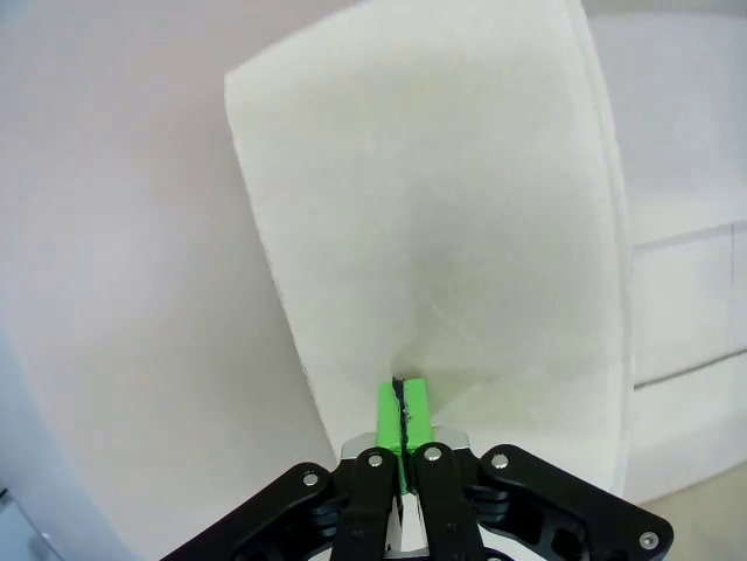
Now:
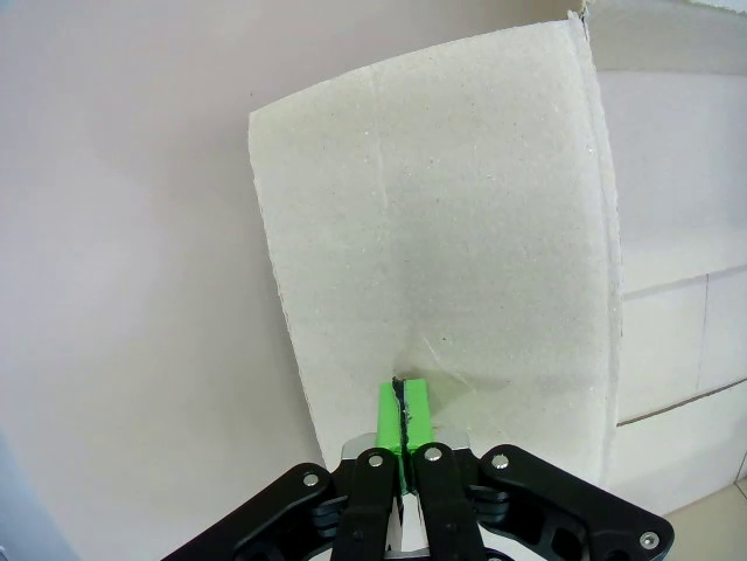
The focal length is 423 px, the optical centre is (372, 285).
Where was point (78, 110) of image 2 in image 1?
[92, 95]
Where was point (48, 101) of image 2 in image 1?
[62, 89]
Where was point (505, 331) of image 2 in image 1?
[506, 276]
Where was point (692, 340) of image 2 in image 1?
[719, 295]
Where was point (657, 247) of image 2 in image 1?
[677, 195]
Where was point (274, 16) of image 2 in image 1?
out of view
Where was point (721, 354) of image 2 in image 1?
out of view
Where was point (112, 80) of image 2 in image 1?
[121, 63]
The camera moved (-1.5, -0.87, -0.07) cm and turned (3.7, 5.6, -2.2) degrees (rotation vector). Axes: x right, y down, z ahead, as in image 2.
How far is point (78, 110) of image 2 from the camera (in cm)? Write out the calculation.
Match in image 1: (92, 95)
Lens distortion: too large to triangulate
Depth: about 20.1 cm
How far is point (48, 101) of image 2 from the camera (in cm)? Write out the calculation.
Match in image 1: (62, 89)
Lens distortion: too large to triangulate
Depth: about 19.9 cm
